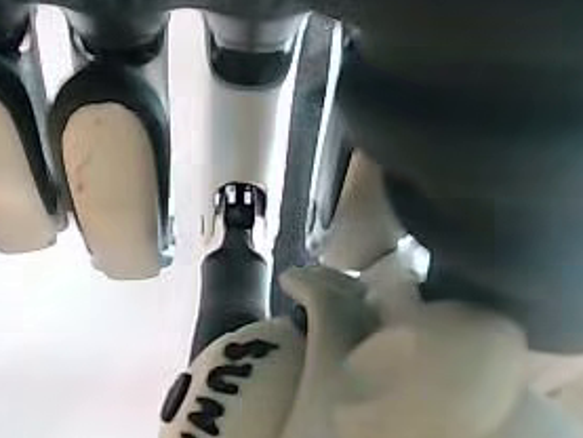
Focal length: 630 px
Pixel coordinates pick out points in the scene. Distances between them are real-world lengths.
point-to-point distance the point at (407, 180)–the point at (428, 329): 0.016 m
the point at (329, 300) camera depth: 0.080 m
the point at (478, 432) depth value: 0.064 m
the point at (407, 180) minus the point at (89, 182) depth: -0.026 m
